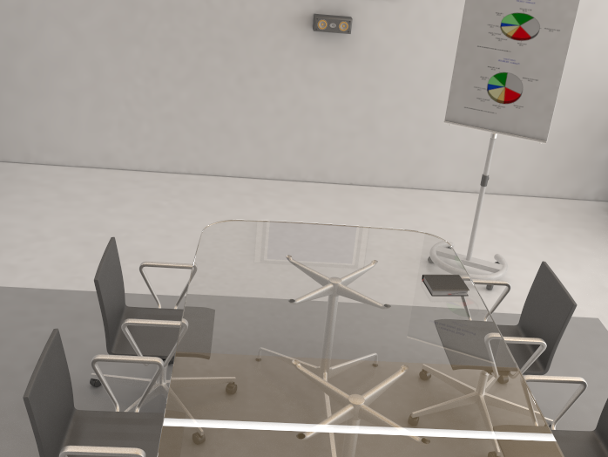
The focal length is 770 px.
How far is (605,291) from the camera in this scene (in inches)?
211

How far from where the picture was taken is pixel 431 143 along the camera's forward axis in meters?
6.67

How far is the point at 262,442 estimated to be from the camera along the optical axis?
100 inches

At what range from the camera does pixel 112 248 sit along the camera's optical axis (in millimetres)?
3603

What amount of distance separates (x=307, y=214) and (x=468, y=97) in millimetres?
1701

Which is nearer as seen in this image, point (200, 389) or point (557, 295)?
point (200, 389)

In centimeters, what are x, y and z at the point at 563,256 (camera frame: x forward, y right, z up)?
(582, 195, -21)

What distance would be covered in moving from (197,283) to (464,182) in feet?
12.8

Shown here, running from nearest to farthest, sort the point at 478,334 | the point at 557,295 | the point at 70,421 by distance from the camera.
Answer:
the point at 70,421
the point at 478,334
the point at 557,295

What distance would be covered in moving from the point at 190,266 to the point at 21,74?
131 inches

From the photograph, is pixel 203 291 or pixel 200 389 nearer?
pixel 200 389

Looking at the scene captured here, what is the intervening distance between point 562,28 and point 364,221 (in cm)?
214

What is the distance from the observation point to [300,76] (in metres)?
6.37

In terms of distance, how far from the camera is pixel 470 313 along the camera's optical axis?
3459 millimetres

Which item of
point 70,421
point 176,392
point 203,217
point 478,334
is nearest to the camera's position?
point 176,392

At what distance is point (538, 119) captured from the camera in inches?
191

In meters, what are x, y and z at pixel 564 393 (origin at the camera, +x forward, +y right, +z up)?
(4.20, 1.42, -0.90)

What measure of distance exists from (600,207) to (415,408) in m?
4.69

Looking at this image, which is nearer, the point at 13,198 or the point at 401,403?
the point at 401,403

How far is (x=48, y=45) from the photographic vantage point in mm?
6165

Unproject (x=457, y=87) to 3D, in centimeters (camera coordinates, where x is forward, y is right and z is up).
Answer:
(498, 99, 90)

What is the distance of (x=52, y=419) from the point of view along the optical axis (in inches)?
109

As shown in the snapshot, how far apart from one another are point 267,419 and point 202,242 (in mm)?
1391
